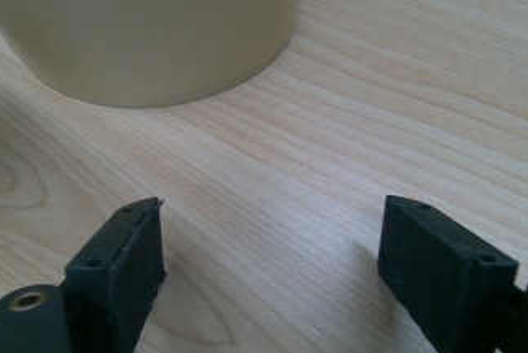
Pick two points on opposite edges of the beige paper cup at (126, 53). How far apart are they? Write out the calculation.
Real span ≈ 10.2 cm
Edges: (17, 53), (278, 53)
Span in the image = 278 - 17 = 261 px
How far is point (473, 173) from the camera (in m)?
0.12
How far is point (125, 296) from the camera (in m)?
0.07
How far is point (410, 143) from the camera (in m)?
0.13
